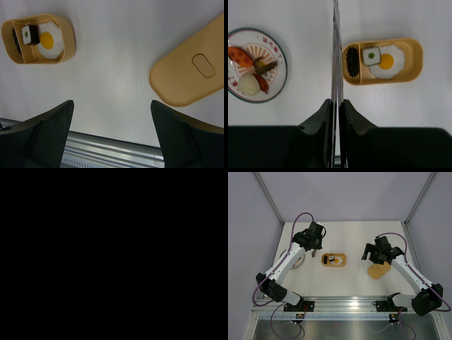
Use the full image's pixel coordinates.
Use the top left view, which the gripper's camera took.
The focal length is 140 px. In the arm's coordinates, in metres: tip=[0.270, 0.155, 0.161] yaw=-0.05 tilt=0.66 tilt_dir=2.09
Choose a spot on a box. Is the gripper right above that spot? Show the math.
Box: pixel (70, 38)
Where the gripper would land: (140, 72)
Gap right in the image ≈ -0.149 m
Gap up in the image ≈ 0.068 m
Image right, in the arm's axes = (cos(yaw), sin(yaw)) = (cos(-0.05), sin(-0.05)) = (0.999, -0.050)
Image up, in the arm's axes = (-sin(yaw), cos(yaw)) = (0.050, 0.999)
Move = gap right · image right + gap up · image up = -0.149 · (0.999, -0.050) + 0.068 · (0.050, 0.999) = (-0.145, 0.075) m
Goal = tip + move = (0.270, 0.155) + (-0.145, 0.075) = (0.125, 0.230) m
Distance to move = √((-0.145)² + 0.075²) = 0.163 m
Lined up (within 0.02 m)? 0.163 ≥ 0.02, so no
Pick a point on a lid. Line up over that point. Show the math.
Lid: pixel (189, 77)
Where the gripper would land: (140, 72)
Gap right in the image ≈ 0.088 m
Gap up in the image ≈ 0.000 m
Image right, in the arm's axes = (cos(yaw), sin(yaw)) = (cos(-0.05), sin(-0.05)) = (0.999, -0.050)
Image up, in the arm's axes = (-sin(yaw), cos(yaw)) = (0.050, 0.999)
Move = gap right · image right + gap up · image up = 0.088 · (0.999, -0.050) + 0.000 · (0.050, 0.999) = (0.088, -0.004) m
Goal = tip + move = (0.270, 0.155) + (0.088, -0.004) = (0.358, 0.151) m
Distance to move = √(0.088² + (-0.004)²) = 0.088 m
Lined up already (within 0.02 m)? 0.088 ≥ 0.02, so no
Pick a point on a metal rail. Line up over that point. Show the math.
Metal rail: pixel (115, 150)
Where the gripper would land: (140, 72)
Gap right in the image ≈ -0.058 m
Gap up in the image ≈ -0.229 m
Image right, in the arm's axes = (cos(yaw), sin(yaw)) = (cos(-0.05), sin(-0.05)) = (0.999, -0.050)
Image up, in the arm's axes = (-sin(yaw), cos(yaw)) = (0.050, 0.999)
Move = gap right · image right + gap up · image up = -0.058 · (0.999, -0.050) + (-0.229) · (0.050, 0.999) = (-0.069, -0.226) m
Goal = tip + move = (0.270, 0.155) + (-0.069, -0.226) = (0.201, -0.071) m
Distance to move = √((-0.069)² + (-0.226)²) = 0.236 m
Lined up already (within 0.02 m)? 0.236 ≥ 0.02, so no
